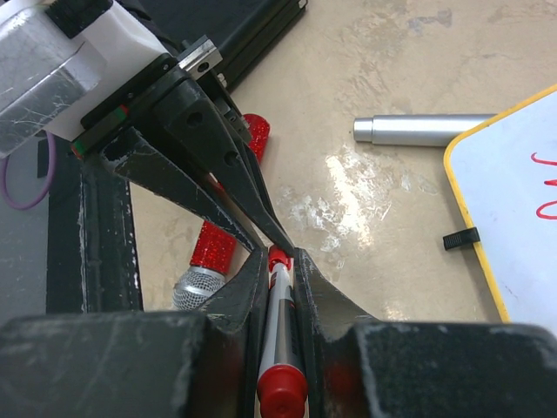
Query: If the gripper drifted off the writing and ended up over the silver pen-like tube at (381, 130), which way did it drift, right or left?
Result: Left.
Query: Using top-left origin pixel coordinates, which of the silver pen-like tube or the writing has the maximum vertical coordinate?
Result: The writing.
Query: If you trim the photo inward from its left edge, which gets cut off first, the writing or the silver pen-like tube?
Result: The silver pen-like tube.
